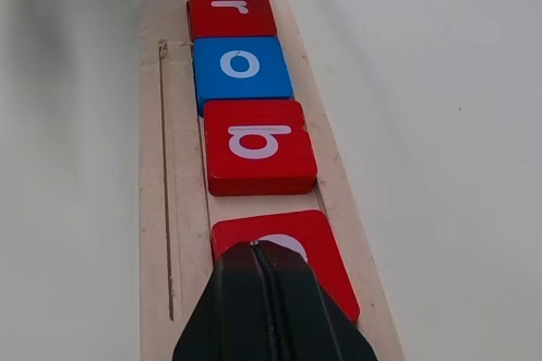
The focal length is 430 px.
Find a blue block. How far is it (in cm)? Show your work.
Location: (235, 68)
Opposite edges: (195, 77), (284, 60)
Apparent size = sqrt((284 - 195)^2 + (77 - 60)^2) = 91 px
Physical size: about 3.3 cm
Distance = focal length * physical size / apparent size = 430 * 3.3 / 91 = 15.6 cm
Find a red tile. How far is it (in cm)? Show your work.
Location: (256, 140)
Opposite edges: (206, 147), (311, 147)
Apparent size = 311 - 206 = 105 px
Physical size: about 3.2 cm
Distance = focal length * physical size / apparent size = 430 * 3.2 / 105 = 13.1 cm
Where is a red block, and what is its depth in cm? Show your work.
Location: (220, 13)
Opposite edges: (189, 14), (271, 10)
Apparent size = sqrt((271 - 189)^2 + (14 - 10)^2) = 82 px
Physical size: about 3.2 cm
Distance = focal length * physical size / apparent size = 430 * 3.2 / 82 = 16.8 cm
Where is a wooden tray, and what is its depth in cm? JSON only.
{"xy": [179, 213], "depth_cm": 12.4}
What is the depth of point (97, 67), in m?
0.160
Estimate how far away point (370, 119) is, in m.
0.154
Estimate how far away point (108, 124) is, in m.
0.146
